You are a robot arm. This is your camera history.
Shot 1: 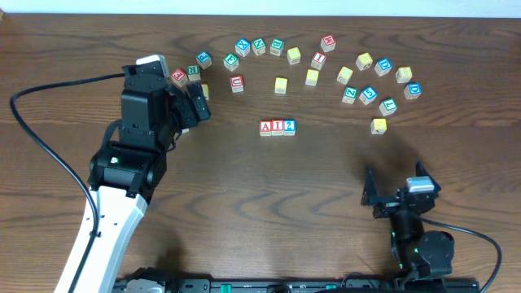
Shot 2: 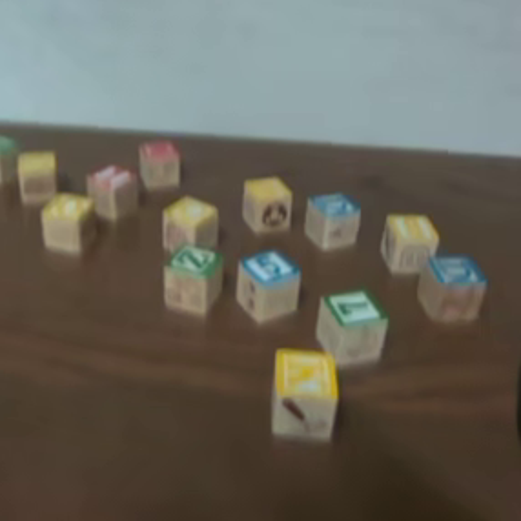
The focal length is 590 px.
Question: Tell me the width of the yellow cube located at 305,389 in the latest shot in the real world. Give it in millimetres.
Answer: 32 mm

